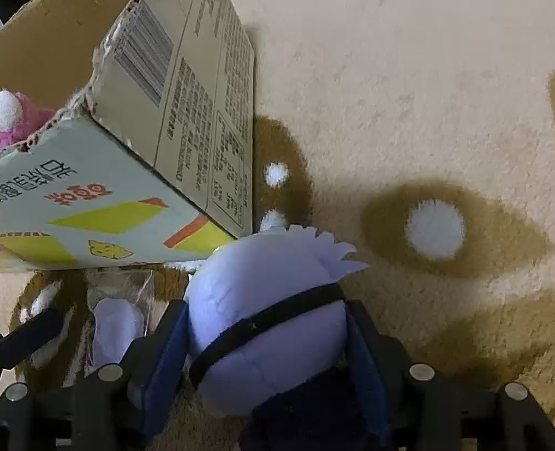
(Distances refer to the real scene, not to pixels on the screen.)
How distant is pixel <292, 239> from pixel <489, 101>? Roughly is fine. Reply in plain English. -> 5 inches or so.
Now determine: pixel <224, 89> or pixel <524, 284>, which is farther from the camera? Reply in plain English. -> The more distant is pixel <224, 89>.
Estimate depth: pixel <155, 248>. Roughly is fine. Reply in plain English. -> Looks like 6 inches.
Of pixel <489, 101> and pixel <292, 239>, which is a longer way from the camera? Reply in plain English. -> Looks like pixel <489, 101>.
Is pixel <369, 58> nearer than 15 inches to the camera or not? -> yes
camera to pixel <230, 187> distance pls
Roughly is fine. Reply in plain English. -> Pixel <230, 187> sits about 5 inches away.
